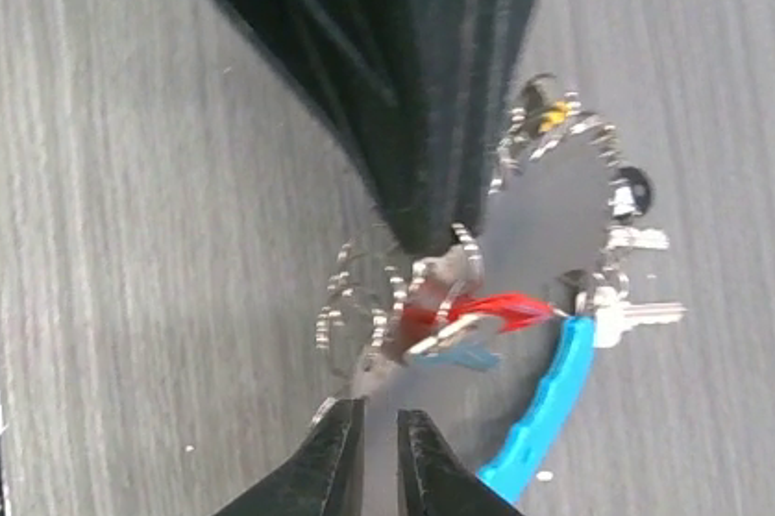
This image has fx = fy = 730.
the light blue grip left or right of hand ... Right.
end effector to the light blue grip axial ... 52 millimetres.
